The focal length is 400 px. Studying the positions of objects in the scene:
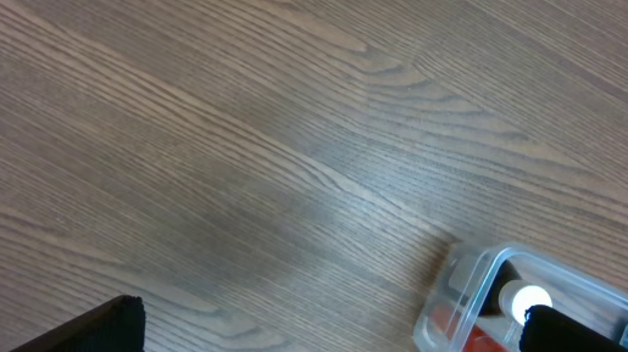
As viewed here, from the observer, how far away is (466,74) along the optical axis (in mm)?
386

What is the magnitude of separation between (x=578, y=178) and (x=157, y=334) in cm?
43.7

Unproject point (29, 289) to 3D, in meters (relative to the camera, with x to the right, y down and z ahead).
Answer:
(-0.248, 0.099, 0.354)

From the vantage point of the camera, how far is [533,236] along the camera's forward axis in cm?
38.7

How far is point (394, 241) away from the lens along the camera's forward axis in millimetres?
377

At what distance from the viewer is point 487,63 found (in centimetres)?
38.8

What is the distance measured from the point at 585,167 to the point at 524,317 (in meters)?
0.214

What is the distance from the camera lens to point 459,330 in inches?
11.20

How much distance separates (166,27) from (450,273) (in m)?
0.353

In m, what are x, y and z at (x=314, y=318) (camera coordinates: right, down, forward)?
(0.000, 0.134, 0.370)

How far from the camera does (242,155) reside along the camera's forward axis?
36.9 centimetres

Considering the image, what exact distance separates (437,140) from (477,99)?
59 mm

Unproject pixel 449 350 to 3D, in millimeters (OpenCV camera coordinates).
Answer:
(100, 129, 286)

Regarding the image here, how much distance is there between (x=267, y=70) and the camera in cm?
37.3

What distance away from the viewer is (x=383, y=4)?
0.383m

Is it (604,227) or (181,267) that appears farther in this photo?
(604,227)

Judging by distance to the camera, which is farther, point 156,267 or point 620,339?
point 620,339

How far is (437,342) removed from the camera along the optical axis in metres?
0.364

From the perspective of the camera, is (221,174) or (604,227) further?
(604,227)

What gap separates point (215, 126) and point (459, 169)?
0.237 metres

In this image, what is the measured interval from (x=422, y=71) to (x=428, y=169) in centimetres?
9.7
